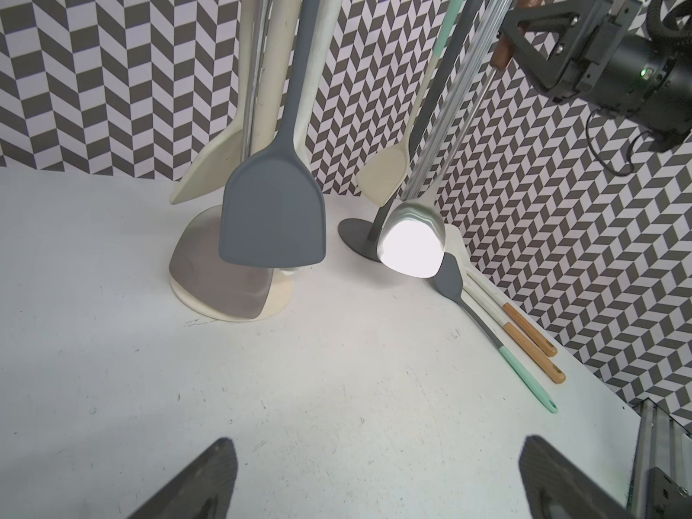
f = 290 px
- the point at (494,167)/the point at (595,235) closer to camera: The point at (595,235)
- est. distance the point at (469,46) to the point at (595,235): 49cm
- camera-to-point at (497,500) distance: 27cm
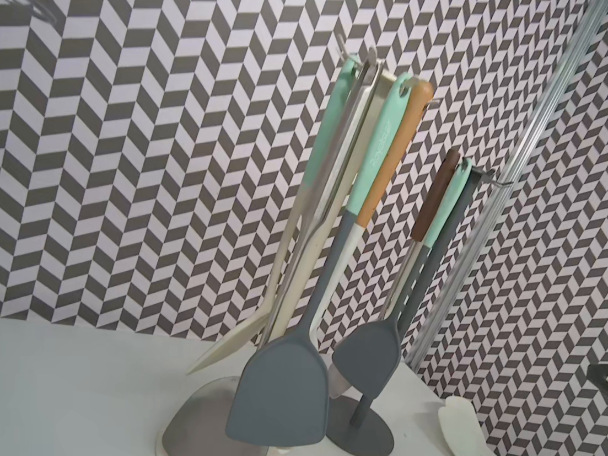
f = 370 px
- the point at (39,422)/the point at (186,162) closer to camera: The point at (39,422)
- est. distance the point at (360,351) to the point at (186,162): 34cm
- camera-to-point at (355,382) distance: 48cm
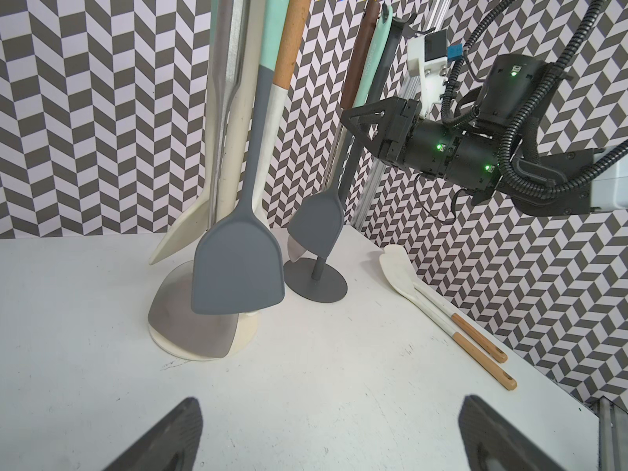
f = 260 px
- the point at (512,73)/the point at (136,126) closer to camera: The point at (512,73)
- est. distance the point at (134,133) to the point at (559,241): 82cm
- camera-to-point at (495,358) distance: 49cm
